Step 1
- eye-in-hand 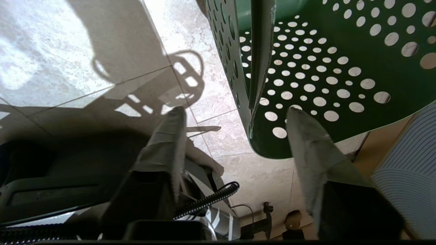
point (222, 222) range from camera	25.3 inches
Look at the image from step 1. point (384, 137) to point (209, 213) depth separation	9.5 inches
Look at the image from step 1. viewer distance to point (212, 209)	24.1 inches
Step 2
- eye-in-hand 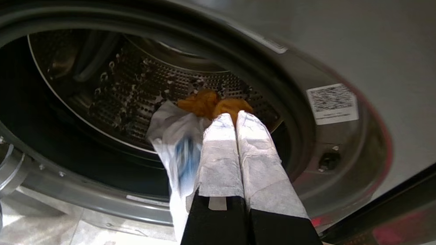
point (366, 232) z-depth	19.8 inches
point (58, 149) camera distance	19.1 inches
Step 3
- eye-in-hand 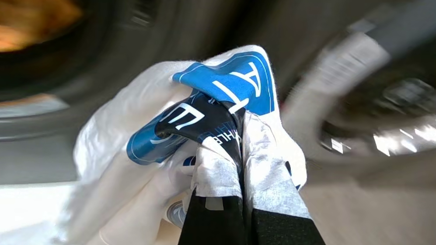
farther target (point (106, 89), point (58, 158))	point (58, 158)
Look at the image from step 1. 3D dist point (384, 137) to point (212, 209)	28.3 inches
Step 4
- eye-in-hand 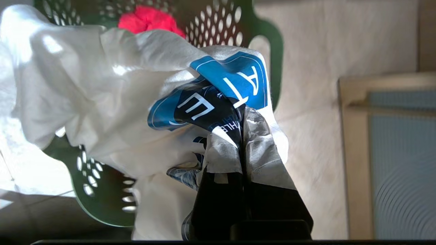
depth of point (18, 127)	19.1 inches
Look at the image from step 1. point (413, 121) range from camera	26.7 inches
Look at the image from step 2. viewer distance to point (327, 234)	22.8 inches
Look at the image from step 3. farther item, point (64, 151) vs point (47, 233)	point (47, 233)
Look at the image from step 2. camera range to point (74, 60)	18.8 inches
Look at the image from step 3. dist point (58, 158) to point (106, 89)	9.3 inches
